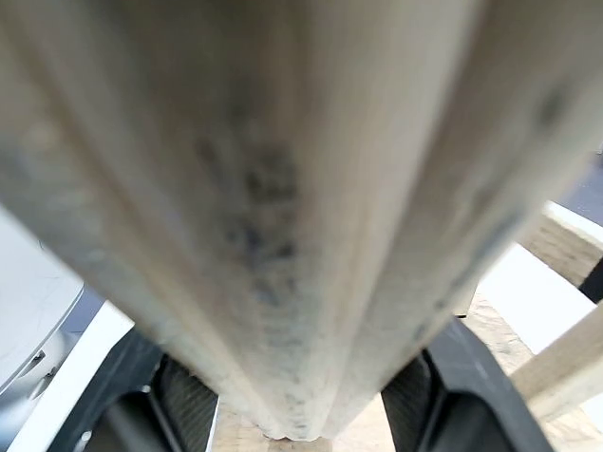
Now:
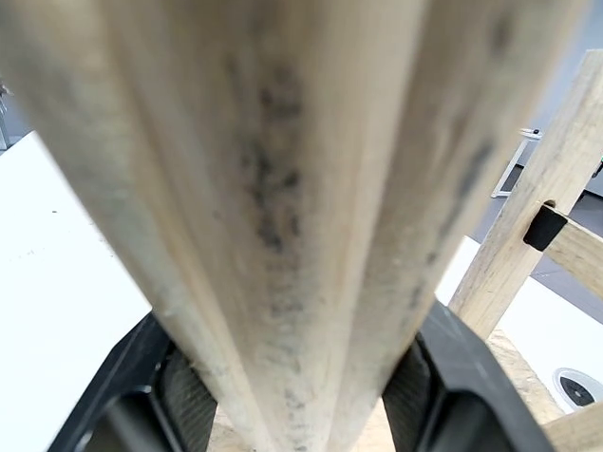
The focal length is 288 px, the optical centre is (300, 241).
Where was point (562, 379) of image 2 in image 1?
out of view
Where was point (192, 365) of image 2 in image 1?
on the gripper
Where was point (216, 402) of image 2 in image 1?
on the gripper
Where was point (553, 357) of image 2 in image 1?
out of view
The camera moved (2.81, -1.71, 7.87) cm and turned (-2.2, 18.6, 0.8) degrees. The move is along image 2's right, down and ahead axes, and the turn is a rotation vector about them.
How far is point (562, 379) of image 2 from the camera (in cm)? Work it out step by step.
In image 1: out of view, so can't triangulate
Estimated depth ≈ 24.7 cm
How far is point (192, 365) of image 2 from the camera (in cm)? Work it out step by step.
In image 1: it moves with the camera, so can't triangulate
Estimated depth ≈ 6.3 cm
